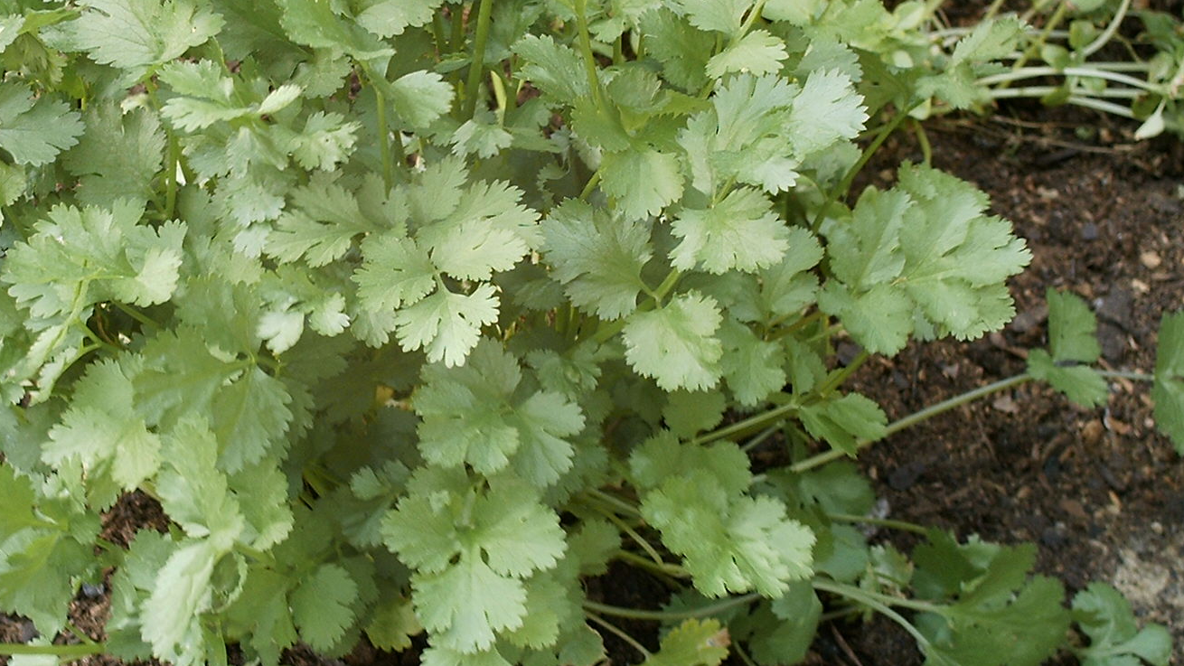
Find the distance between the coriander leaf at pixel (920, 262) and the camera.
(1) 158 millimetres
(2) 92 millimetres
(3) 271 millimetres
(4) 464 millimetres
4
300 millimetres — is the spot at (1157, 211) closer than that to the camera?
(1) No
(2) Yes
1
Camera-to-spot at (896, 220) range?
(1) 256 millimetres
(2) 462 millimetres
2
